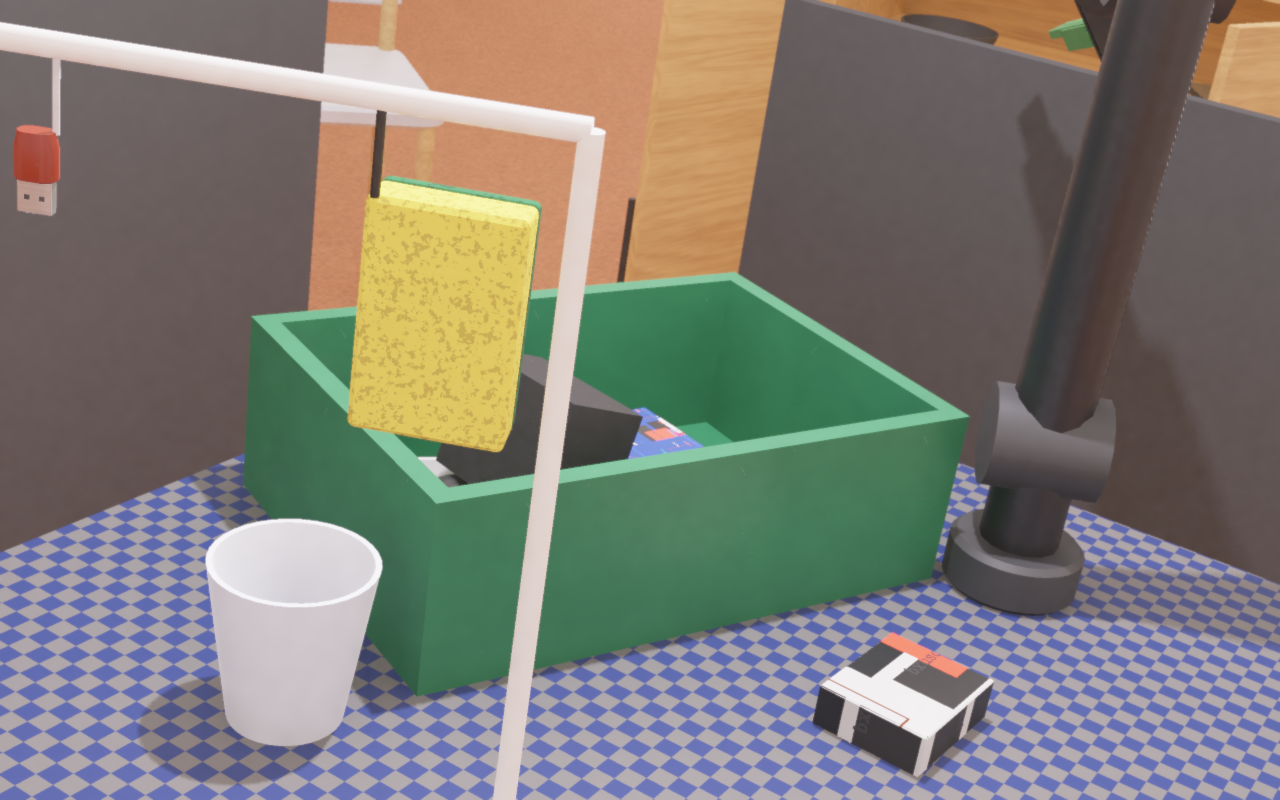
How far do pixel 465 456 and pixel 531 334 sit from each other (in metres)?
0.153

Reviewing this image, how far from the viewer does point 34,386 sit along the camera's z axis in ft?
4.639

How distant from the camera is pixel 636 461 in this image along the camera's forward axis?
0.965 meters

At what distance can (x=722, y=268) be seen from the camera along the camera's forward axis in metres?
2.371

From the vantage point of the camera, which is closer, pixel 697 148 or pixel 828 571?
pixel 828 571

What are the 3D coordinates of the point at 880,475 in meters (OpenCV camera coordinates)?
(0.150, 0.047, 1.069)

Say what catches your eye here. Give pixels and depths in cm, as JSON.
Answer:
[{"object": "box", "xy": [903, 703], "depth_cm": 94.8}, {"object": "cup", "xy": [285, 643], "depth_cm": 84.2}]

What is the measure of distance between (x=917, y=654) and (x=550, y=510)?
0.443 metres

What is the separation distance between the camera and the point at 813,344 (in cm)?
119.4

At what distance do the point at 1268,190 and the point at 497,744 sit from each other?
2.889ft

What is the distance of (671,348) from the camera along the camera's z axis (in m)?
1.263

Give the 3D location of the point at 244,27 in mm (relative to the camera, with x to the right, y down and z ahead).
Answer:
(-342, -322, 1478)

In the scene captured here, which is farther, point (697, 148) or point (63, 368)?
point (697, 148)

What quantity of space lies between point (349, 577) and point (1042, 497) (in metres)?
0.454

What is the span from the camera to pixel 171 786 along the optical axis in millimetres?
837

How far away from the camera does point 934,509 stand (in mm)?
1112

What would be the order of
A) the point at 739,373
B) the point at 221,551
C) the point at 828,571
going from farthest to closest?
1. the point at 739,373
2. the point at 828,571
3. the point at 221,551

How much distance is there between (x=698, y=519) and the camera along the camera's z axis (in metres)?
0.997
